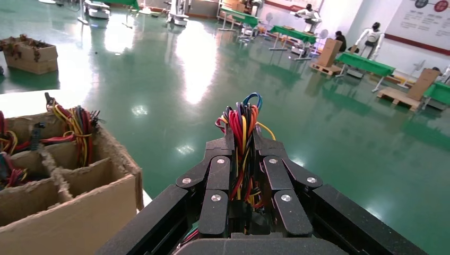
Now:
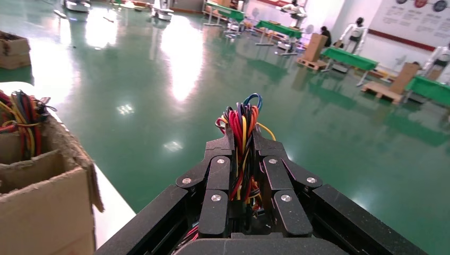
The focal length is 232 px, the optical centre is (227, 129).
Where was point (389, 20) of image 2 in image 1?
[407, 24]
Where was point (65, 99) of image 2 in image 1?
[85, 102]
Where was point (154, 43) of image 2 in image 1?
[169, 48]
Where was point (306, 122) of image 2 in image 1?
[320, 129]
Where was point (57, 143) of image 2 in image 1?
[108, 151]
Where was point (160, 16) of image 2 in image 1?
[176, 22]
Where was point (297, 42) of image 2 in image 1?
[311, 46]
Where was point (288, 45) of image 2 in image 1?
[302, 50]
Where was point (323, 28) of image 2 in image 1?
[338, 33]
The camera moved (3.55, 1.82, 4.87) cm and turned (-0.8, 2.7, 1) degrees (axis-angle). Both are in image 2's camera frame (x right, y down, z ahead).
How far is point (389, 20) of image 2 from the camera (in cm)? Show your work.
Match in image 1: (407, 24)
Lens distortion: small
Corrected for the turn = (407, 24) rotated by (0.8, -2.7, -1) degrees = (389, 21)
Shift in y = 21 - 20 = 1 px, too small to triangulate
Depth by eye ≈ 687.6 cm
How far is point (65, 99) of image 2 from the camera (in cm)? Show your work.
Match in image 1: (85, 102)
Lens distortion: small
Corrected for the turn = (85, 102) rotated by (0.8, -2.7, -1) degrees = (69, 100)
Shift in x = 69 - 65 = 4 px, too small to triangulate
Depth by eye ≈ 228.4 cm
